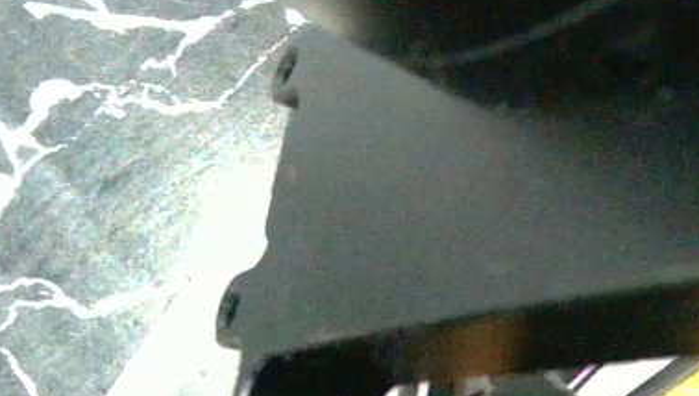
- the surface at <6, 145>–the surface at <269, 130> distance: 0.053 metres.
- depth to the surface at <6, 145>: 0.176 metres.
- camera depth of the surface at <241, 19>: 0.167 metres.
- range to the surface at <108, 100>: 0.172 metres.
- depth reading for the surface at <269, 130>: 0.169 metres.
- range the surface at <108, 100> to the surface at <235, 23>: 0.030 metres.
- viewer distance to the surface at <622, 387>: 0.148 metres.
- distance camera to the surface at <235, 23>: 0.167 metres.
